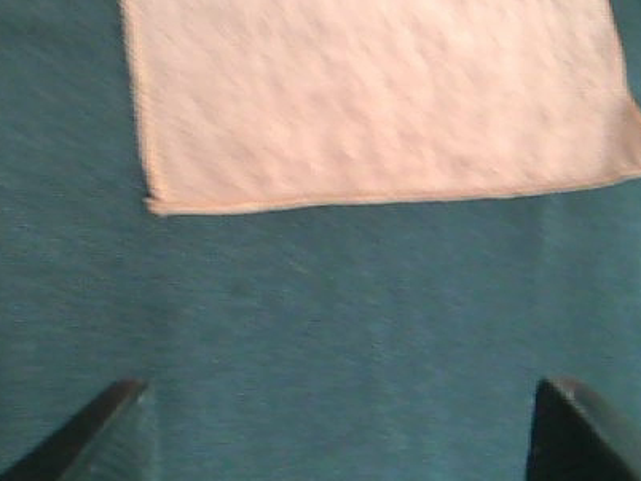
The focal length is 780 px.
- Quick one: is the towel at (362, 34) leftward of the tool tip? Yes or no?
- No.
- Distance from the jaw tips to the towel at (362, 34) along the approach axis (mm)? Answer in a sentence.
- To be level with the towel at (362, 34), the gripper must still advance 276 millimeters.
